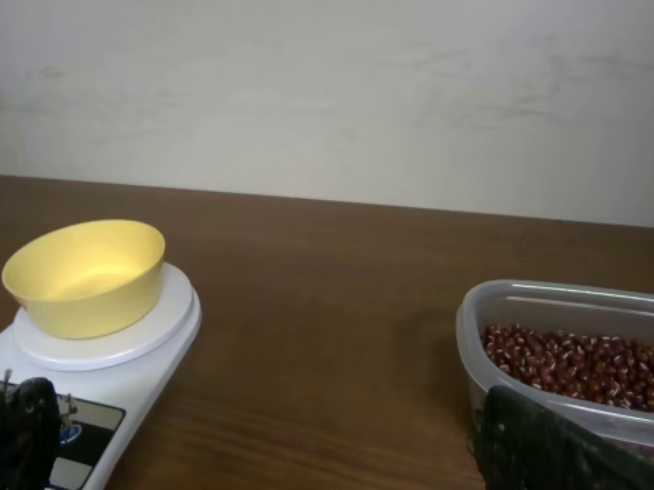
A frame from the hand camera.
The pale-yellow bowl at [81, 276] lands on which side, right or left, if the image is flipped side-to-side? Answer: right
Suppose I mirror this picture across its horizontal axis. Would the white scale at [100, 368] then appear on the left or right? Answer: left
